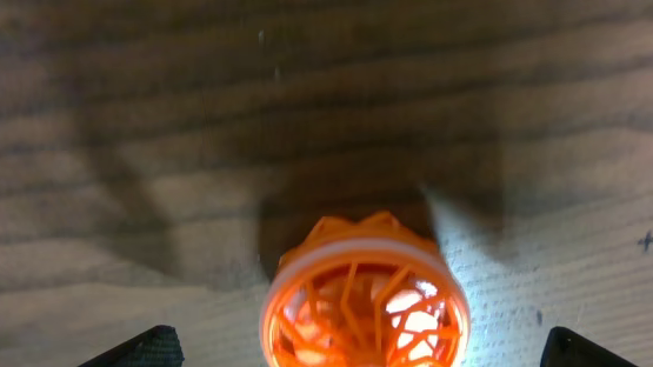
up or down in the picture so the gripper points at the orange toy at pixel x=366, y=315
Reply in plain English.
In the picture, up.

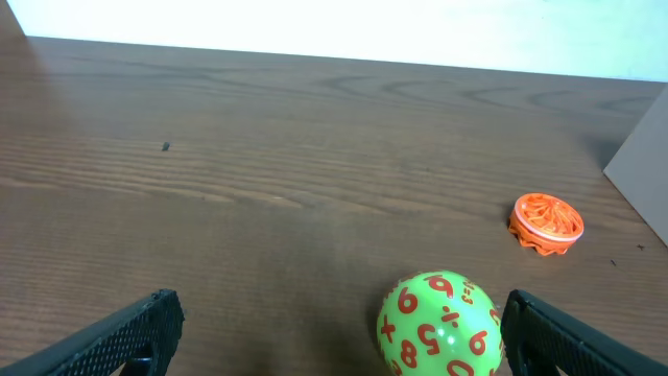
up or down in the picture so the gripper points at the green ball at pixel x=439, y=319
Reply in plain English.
In the picture, down.

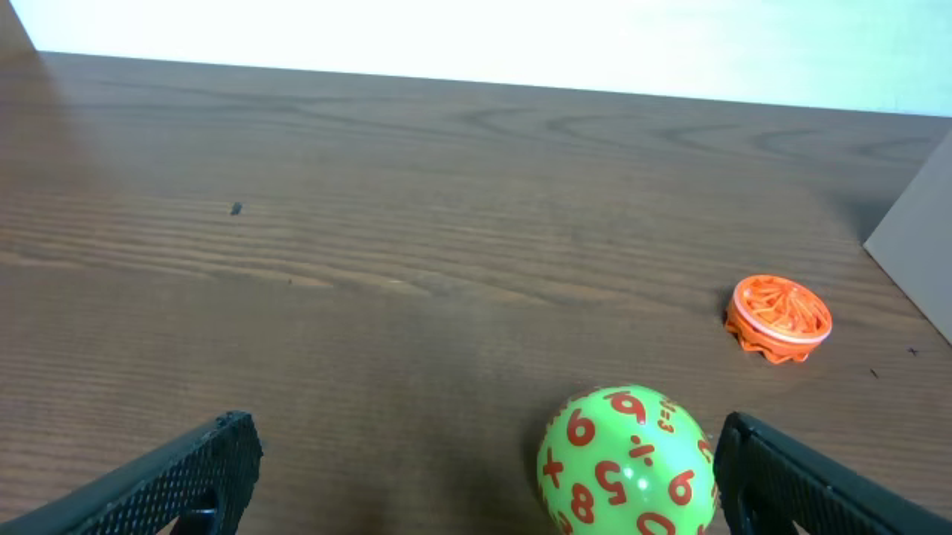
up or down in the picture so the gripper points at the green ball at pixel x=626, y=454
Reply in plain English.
In the picture, down.

